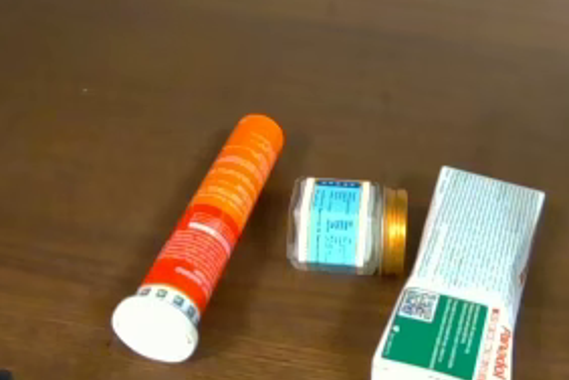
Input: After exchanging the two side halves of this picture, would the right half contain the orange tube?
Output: yes
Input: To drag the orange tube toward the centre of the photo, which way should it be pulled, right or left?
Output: right
